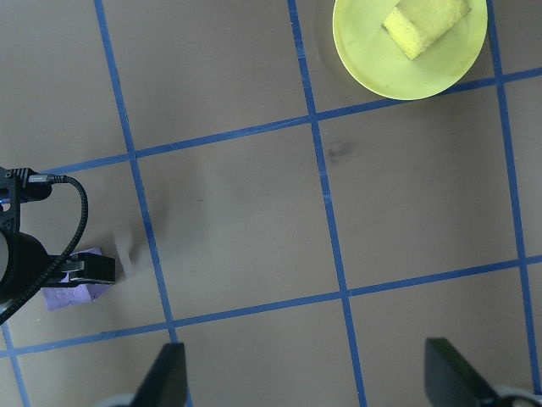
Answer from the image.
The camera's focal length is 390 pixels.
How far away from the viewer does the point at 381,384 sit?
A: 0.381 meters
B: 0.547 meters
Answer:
B
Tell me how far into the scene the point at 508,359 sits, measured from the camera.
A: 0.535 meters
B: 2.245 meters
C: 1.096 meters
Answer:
A
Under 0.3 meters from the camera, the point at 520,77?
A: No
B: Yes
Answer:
A
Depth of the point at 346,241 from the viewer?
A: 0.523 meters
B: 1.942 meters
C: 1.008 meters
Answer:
A
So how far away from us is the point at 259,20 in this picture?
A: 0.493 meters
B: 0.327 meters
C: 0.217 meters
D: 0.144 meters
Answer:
A
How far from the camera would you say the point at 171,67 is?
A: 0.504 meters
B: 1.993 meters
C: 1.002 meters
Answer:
A
